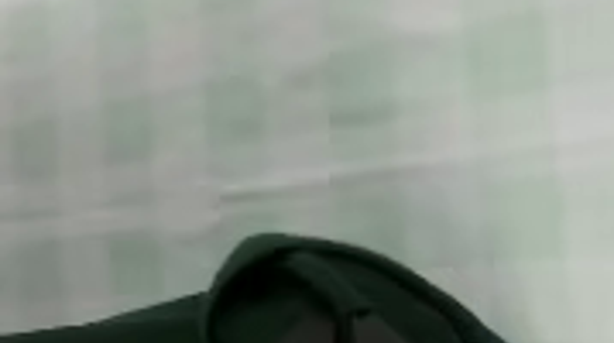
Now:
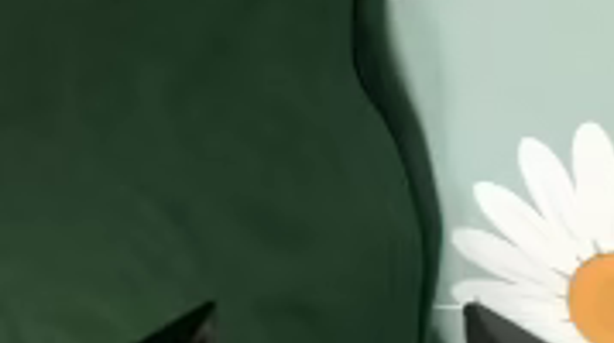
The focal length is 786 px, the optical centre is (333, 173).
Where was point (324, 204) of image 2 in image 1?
out of view
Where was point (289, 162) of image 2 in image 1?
out of view
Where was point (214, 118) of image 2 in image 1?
out of view
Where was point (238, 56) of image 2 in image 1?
out of view
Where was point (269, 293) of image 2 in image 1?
out of view
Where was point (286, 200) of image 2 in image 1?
out of view
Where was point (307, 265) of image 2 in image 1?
out of view
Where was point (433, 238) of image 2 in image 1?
out of view
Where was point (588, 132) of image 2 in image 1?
out of view
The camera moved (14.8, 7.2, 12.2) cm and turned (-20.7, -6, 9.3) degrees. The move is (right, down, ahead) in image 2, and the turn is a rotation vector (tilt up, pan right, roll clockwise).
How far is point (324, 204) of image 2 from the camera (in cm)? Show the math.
Match in image 1: out of view, so can't triangulate
Depth by eye ≈ 30.2 cm
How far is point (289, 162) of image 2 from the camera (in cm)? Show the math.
Match in image 1: out of view, so can't triangulate
Depth by eye ≈ 30.3 cm
